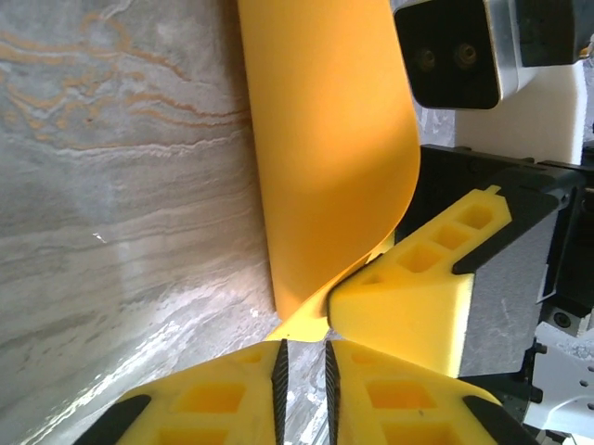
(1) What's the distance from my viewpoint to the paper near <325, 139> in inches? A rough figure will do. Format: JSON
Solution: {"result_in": 4}
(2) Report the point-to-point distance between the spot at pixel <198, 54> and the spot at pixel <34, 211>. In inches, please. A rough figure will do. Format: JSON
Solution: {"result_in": 2}
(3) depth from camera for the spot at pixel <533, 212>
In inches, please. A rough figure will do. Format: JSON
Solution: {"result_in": 4}
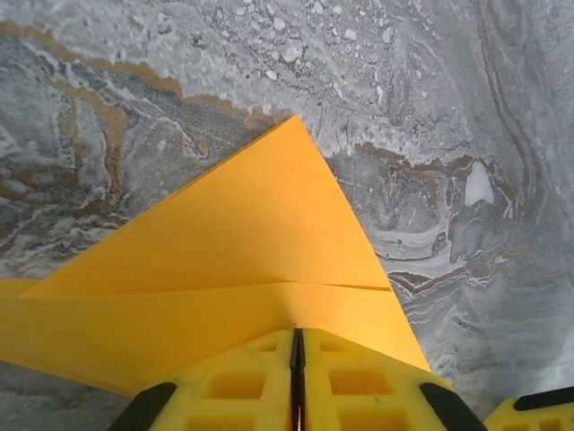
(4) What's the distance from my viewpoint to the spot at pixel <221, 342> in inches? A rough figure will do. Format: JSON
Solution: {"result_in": 3}
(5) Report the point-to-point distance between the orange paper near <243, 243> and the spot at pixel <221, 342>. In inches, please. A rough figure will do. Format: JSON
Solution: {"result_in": 1}
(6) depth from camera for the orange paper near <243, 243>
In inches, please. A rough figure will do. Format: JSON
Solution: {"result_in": 3}
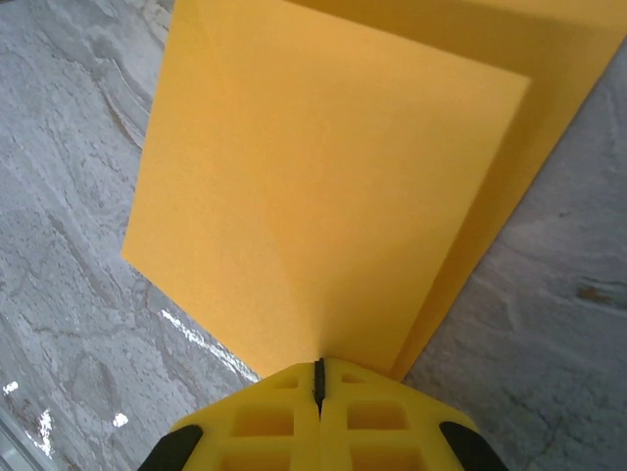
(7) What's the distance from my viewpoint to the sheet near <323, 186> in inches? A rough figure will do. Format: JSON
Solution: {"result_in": 3}
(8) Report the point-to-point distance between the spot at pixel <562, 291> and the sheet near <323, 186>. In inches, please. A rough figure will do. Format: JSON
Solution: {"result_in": 2}
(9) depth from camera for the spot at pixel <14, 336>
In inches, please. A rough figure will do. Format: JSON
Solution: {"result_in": 7}
